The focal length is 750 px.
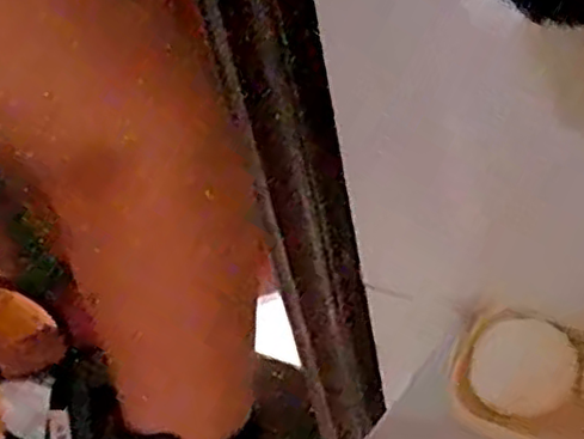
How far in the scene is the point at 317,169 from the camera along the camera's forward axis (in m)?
0.454

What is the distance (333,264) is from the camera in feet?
1.558

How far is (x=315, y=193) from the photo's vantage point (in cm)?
46.4

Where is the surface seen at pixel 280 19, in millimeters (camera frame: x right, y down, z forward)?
(-6, -102, 391)

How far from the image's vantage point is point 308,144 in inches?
17.43

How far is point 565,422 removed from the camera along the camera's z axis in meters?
0.421

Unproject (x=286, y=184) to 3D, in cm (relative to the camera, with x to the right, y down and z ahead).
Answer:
(-0.2, -2.1, 45.8)

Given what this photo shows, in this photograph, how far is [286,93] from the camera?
1.378 ft

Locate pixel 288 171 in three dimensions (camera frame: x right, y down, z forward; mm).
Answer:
(-1, -28, 451)

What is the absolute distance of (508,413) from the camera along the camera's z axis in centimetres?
43.3

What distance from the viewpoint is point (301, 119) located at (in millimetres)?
431

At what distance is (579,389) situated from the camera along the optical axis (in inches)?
16.78
